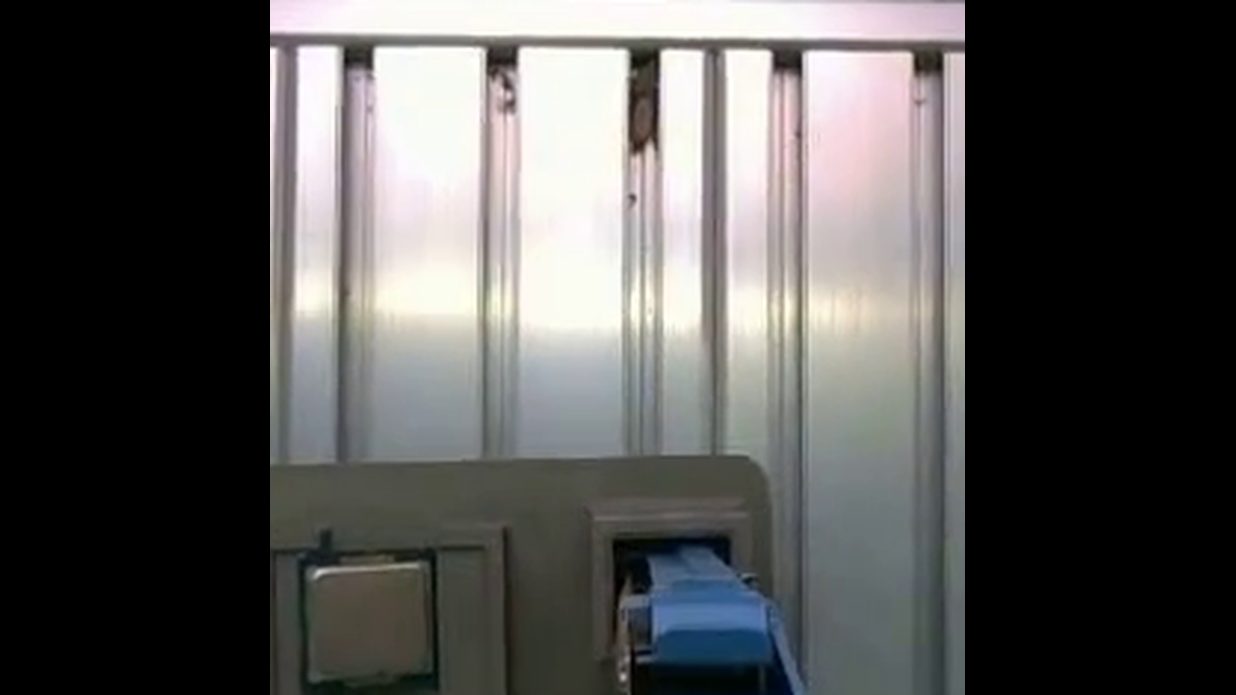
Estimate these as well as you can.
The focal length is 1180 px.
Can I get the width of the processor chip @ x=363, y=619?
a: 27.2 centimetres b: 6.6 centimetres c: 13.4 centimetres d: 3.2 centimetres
d
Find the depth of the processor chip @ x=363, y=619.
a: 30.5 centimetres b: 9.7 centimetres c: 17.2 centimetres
a
